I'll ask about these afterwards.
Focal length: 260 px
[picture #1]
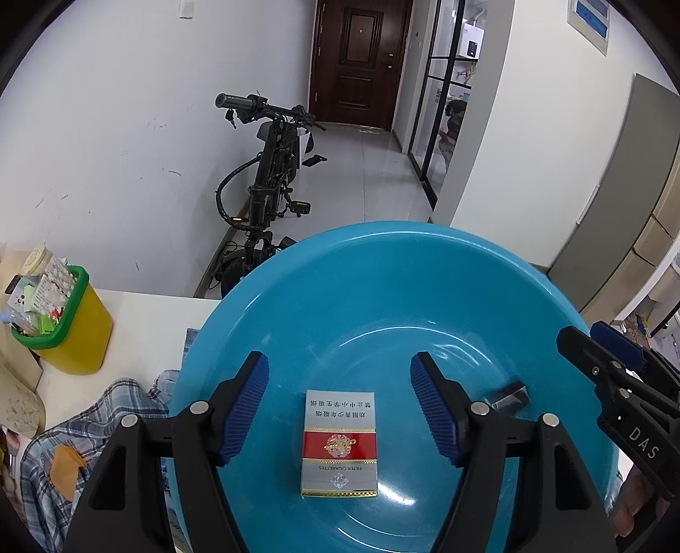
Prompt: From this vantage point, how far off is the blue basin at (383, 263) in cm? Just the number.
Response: 22.1

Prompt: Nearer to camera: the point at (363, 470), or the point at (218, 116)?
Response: point at (363, 470)

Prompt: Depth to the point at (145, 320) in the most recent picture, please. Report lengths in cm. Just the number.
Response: 23.8

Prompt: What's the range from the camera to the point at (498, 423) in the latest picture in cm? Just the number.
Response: 6.1

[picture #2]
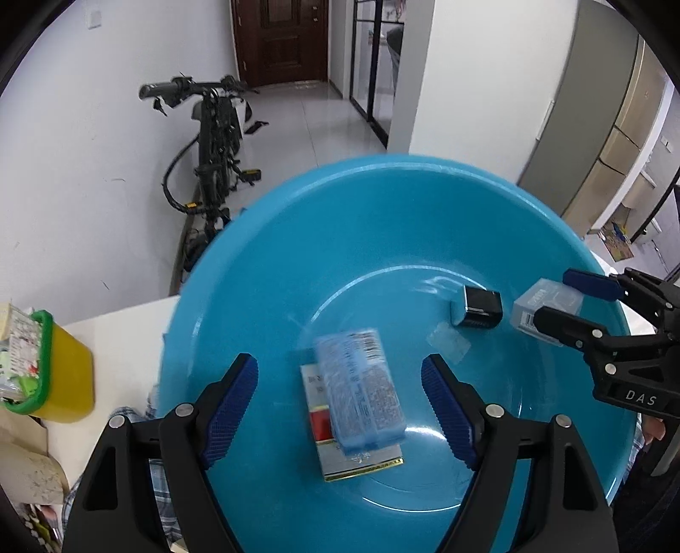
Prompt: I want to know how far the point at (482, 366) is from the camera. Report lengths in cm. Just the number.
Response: 20.1

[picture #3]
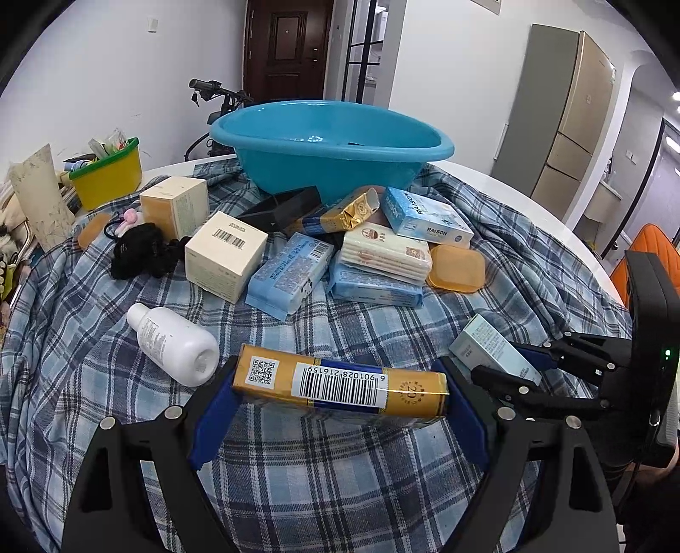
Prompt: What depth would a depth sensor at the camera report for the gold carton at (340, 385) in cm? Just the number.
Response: 8.8

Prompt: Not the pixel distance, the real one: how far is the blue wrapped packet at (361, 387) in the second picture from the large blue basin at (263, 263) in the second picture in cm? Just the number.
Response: 9.9

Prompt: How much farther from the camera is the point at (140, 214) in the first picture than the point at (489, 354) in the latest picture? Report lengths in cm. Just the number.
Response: 45.2

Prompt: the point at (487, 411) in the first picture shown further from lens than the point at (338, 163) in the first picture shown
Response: Nope

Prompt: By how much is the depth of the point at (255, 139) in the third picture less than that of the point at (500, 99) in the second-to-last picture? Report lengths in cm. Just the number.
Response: 71.3

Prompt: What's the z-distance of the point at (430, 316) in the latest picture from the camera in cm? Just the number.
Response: 21.4

